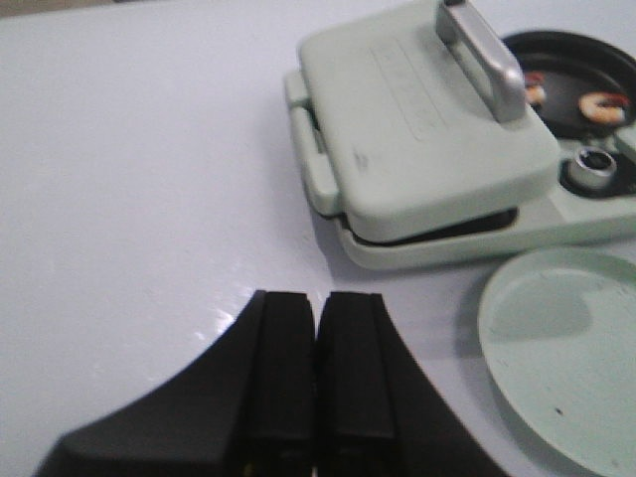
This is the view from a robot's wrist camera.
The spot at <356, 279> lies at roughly 429 mm from the camera.
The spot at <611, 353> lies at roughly 374 mm from the camera.
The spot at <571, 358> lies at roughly 372 mm from the camera.
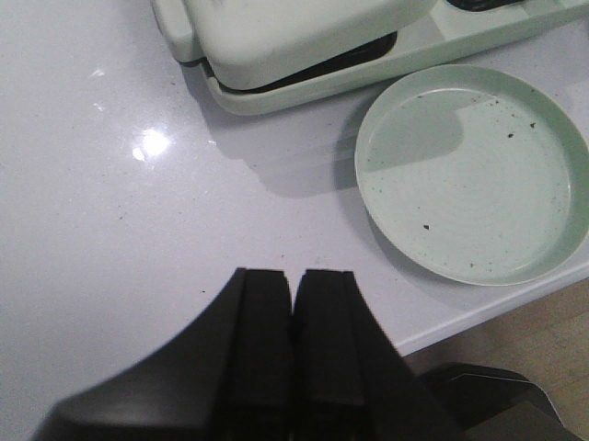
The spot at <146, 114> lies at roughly 377 mm from the camera.
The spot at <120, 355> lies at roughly 312 mm from the camera.
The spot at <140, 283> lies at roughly 329 mm from the camera.
